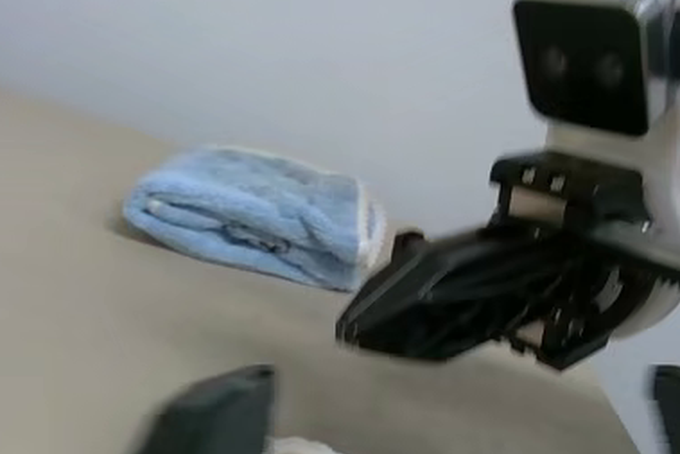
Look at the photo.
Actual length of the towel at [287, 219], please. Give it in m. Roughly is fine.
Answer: Somewhere around 0.15 metres.
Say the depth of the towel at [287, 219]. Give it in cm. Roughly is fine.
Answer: It's 42 centimetres away.
